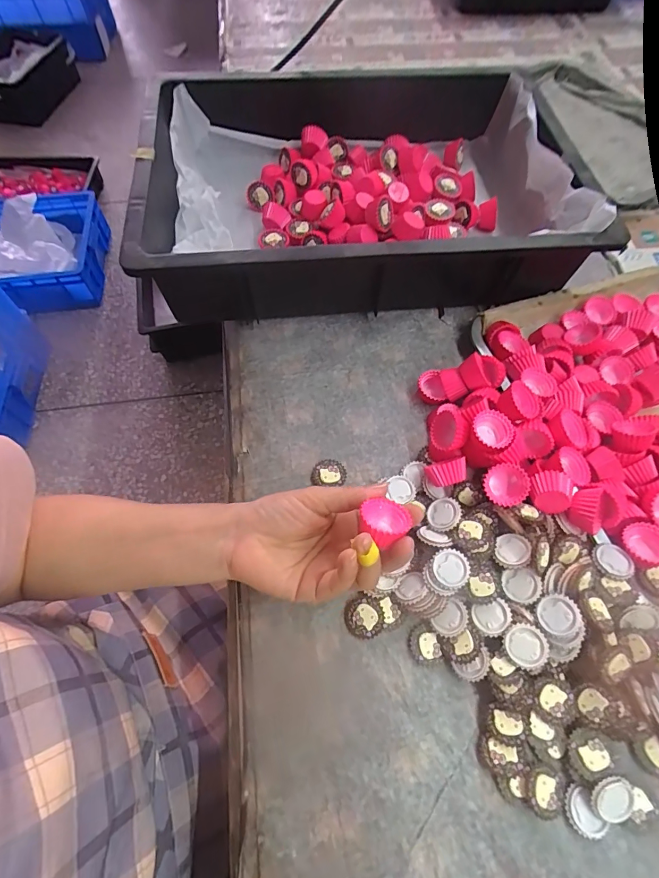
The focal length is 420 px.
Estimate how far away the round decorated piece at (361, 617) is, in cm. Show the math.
Edge pixels: (363, 596), (363, 639)
Physical size: about 3.3 cm
Apparent size = 639 - 596 = 43 px
Distance = focal length * physical size / apparent size = 420 * 3.3 / 43 = 32.2 cm
